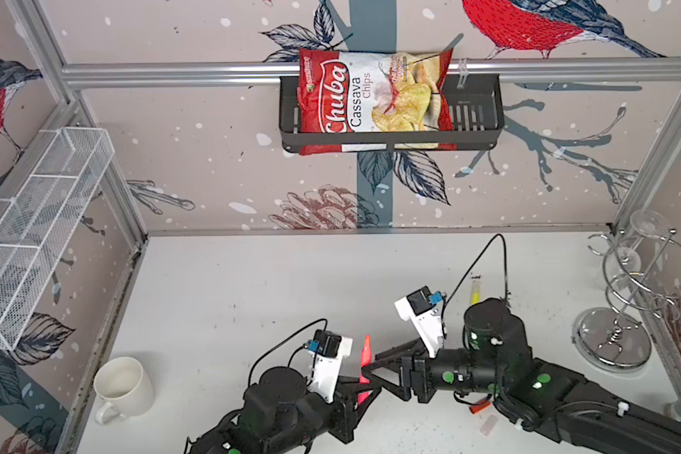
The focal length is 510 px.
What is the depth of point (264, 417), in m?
0.574
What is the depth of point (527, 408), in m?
0.592
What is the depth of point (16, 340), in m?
0.677
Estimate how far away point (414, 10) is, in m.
0.899
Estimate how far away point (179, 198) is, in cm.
120.3
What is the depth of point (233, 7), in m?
0.893
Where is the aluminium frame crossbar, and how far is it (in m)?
(72, 72), 0.937 m
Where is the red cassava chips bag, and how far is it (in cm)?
(340, 90), 89.1 cm
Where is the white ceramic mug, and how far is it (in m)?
(124, 387), 0.886 m
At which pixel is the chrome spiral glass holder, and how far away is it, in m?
(654, 274), 1.141 m
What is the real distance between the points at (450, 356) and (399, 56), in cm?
52.2
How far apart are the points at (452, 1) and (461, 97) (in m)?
0.161
